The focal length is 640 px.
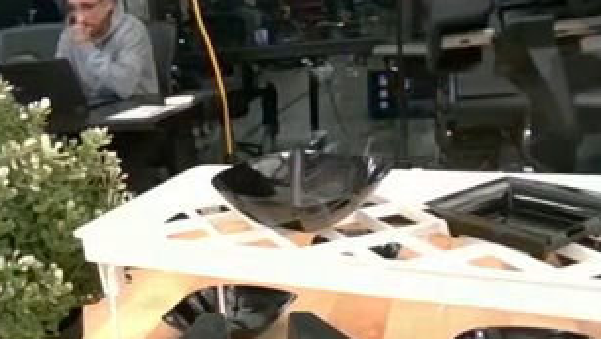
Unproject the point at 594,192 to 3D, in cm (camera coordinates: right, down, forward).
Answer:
(13.8, 1.2, 32.8)

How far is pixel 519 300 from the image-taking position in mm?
235

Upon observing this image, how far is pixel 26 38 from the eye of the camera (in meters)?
2.788

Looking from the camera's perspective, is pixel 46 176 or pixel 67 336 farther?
pixel 67 336

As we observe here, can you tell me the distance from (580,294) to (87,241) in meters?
0.202

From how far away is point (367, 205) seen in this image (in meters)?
0.320

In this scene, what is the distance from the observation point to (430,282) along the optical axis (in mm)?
245

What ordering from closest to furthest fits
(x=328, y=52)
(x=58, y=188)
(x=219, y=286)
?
1. (x=58, y=188)
2. (x=219, y=286)
3. (x=328, y=52)

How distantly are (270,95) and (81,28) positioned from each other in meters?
1.222

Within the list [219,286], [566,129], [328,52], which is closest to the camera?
[566,129]

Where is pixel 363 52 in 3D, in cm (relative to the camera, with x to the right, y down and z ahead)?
(30.7, -60.0, 348.5)

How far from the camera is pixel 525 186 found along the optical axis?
12.59 inches

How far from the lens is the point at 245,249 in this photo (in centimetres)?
26.8

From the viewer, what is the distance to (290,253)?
0.262 m

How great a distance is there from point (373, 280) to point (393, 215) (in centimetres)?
6.2

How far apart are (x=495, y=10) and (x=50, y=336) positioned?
1.172 feet

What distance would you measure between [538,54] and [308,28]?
3.248 meters

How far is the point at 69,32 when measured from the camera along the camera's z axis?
263.8 centimetres

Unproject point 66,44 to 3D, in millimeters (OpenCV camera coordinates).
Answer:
(-989, -528, 2628)

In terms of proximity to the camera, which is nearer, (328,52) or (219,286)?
(219,286)

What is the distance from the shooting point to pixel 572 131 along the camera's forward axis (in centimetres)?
44.3

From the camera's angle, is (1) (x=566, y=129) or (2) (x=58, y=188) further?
(1) (x=566, y=129)

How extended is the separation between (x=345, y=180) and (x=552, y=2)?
23.6cm
